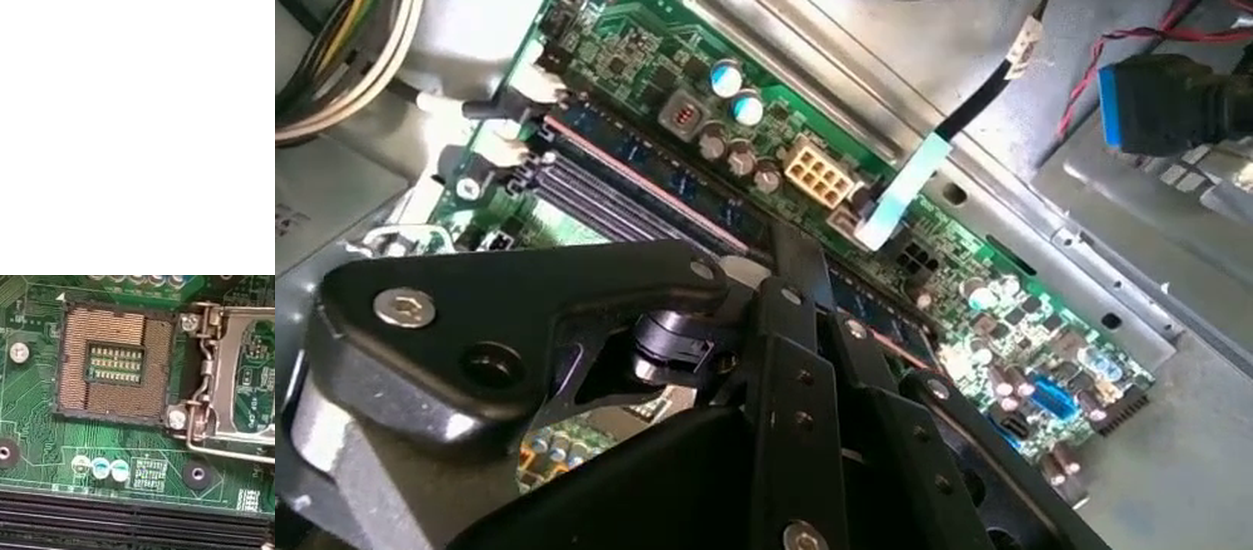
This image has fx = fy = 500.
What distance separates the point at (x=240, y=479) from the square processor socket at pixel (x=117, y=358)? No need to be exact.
about 3 inches
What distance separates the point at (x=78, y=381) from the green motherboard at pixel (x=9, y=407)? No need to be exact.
about 1 inch
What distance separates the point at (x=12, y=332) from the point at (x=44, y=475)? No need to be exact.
about 2 inches
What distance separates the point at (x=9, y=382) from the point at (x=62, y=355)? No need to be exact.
about 1 inch
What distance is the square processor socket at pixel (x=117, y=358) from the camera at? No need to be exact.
about 7 inches
